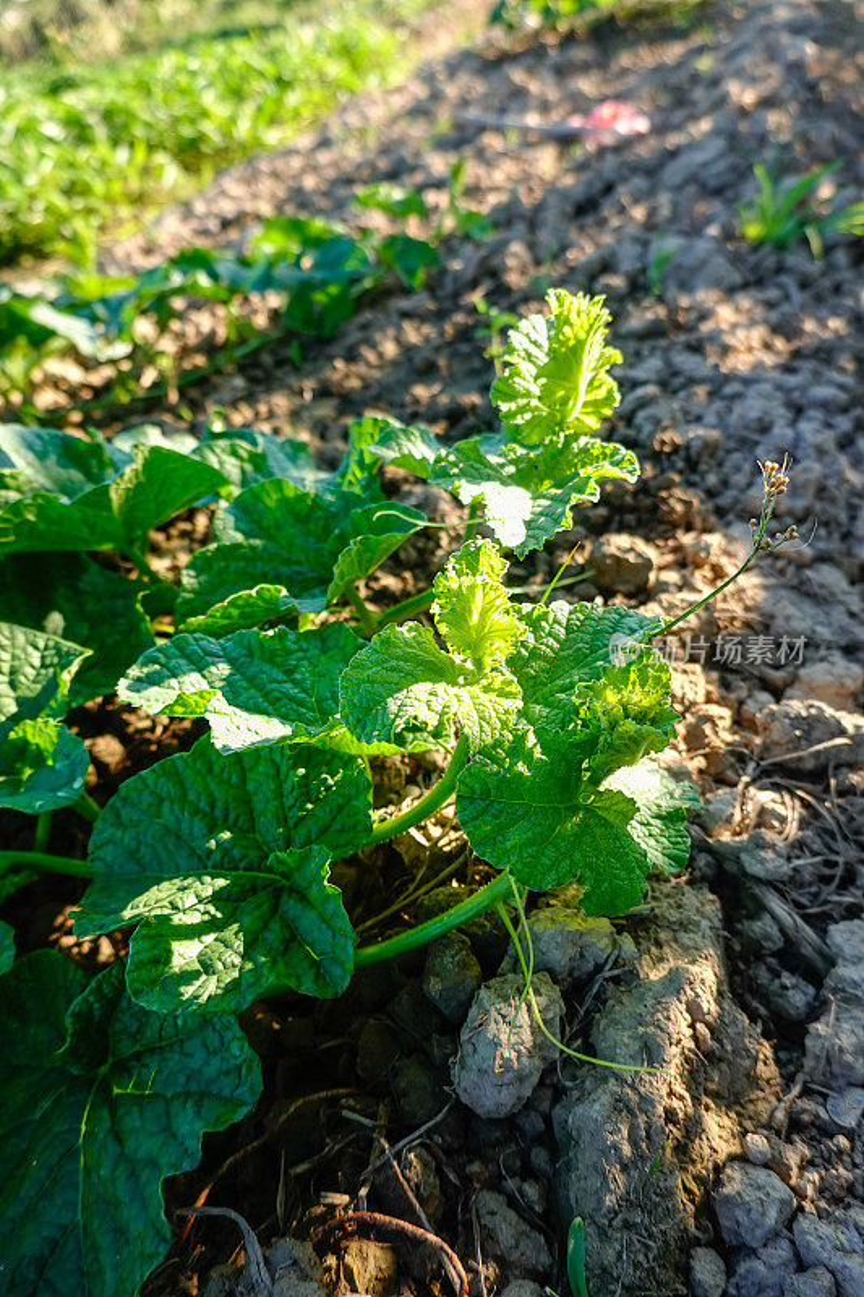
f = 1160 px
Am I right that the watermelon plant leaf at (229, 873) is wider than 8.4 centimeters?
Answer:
yes
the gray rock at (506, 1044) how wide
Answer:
4.0 centimeters
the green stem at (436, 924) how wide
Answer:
0.8 centimeters
